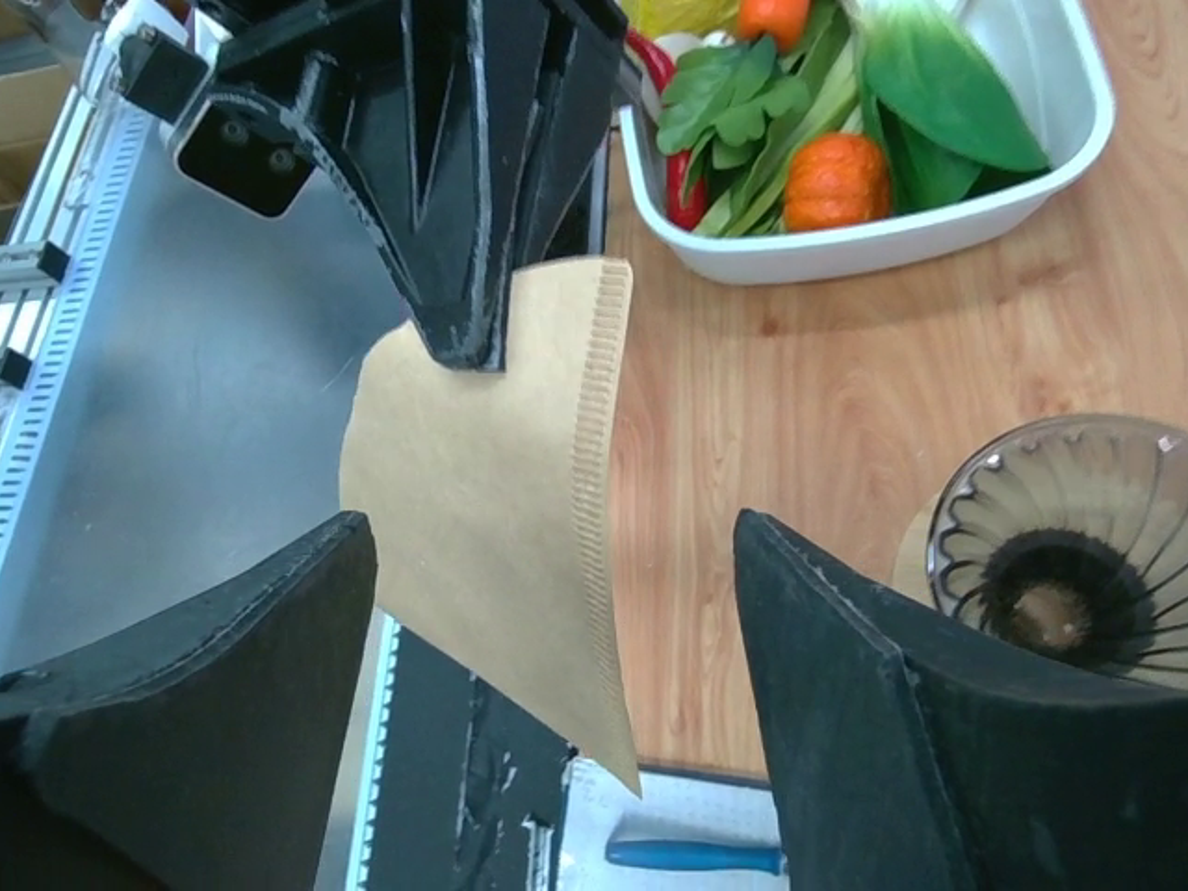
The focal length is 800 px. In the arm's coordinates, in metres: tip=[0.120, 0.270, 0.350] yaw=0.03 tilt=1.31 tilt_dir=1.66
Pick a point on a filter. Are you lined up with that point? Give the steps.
Filter: at (500, 502)
Spot straight below the gripper: (525, 540)
Gap right in the picture ≈ -0.006 m
Gap up in the picture ≈ 0.009 m
Picture right, in the arm's axes = (cos(yaw), sin(yaw)) = (cos(0.03), sin(0.03)) = (1.000, 0.030)
Picture up, in the arm's axes = (-sin(yaw), cos(yaw)) = (-0.030, 1.000)
Move = gap right · picture right + gap up · picture up = -0.006 · (1.000, 0.030) + 0.009 · (-0.030, 1.000) = (-0.006, 0.009) m
Target = tip + move = (0.120, 0.270) + (-0.006, 0.009) = (0.114, 0.279) m
Distance to move = √((-0.006)² + 0.009²) = 0.011 m
Lined up (within 0.02 m)? 0.011 < 0.02, so yes
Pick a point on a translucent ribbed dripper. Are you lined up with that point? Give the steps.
Translucent ribbed dripper: at (1131, 539)
Spot straight below the gripper: (525, 540)
Gap right in the picture ≈ 0.181 m
Gap up in the picture ≈ 0.042 m
Picture right, in the arm's axes = (cos(yaw), sin(yaw)) = (cos(0.03), sin(0.03)) = (1.000, 0.030)
Picture up, in the arm's axes = (-sin(yaw), cos(yaw)) = (-0.030, 1.000)
Move = gap right · picture right + gap up · picture up = 0.181 · (1.000, 0.030) + 0.042 · (-0.030, 1.000) = (0.180, 0.047) m
Target = tip + move = (0.120, 0.270) + (0.180, 0.047) = (0.300, 0.317) m
Distance to move = √(0.180² + 0.047²) = 0.186 m
Lined up (within 0.02 m)? 0.186 ≥ 0.02, so no
